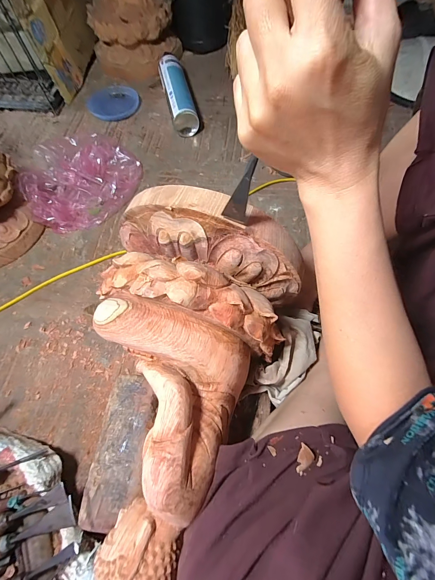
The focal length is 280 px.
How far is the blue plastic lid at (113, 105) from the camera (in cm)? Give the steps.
Edges: (87, 103), (140, 103)
True size ≈ 14.7 cm
Size in the image = 140 - 87 = 53 px
Distance from the camera = focal length * true size / size in the image = 280 * 14.7 / 53 = 77.7 cm
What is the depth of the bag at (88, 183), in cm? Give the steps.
Edges: (17, 177), (142, 177)
True size ≈ 27.5 cm
Size in the image = 142 - 17 = 125 px
Distance from the camera = focal length * true size / size in the image = 280 * 27.5 / 125 = 61.6 cm
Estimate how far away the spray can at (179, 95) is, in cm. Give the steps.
Edges: (167, 53), (191, 137)
True size ≈ 23.4 cm
Size in the image = sqrt((191 - 167)^2 + (137 - 53)^2) = 87 px
Distance from the camera = focal length * true size / size in the image = 280 * 23.4 / 87 = 75.3 cm
